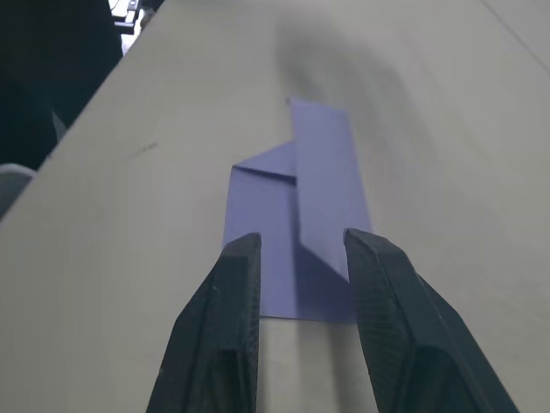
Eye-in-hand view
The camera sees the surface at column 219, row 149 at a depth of 18 cm.
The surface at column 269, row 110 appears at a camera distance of 21 cm.
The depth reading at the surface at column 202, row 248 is 14 cm.
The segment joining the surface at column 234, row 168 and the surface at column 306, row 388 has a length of 11 cm.
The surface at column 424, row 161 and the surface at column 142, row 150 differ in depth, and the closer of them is the surface at column 142, row 150.
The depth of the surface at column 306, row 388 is 12 cm.
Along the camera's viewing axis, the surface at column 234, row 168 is 18 cm out.
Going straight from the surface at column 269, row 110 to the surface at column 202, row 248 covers 11 cm.
